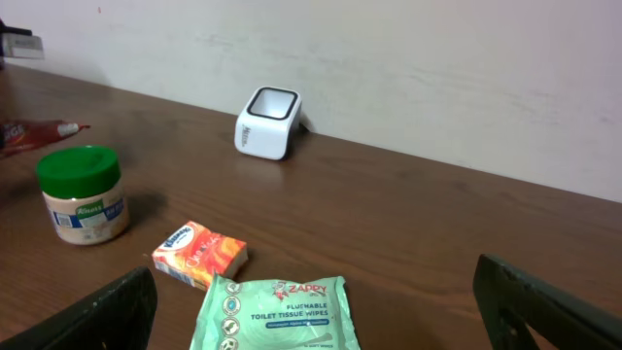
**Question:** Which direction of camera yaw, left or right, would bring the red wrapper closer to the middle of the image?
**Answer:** left

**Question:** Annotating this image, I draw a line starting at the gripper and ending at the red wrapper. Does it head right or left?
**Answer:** left

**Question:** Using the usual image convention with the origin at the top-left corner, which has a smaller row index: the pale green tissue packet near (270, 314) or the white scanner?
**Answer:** the white scanner

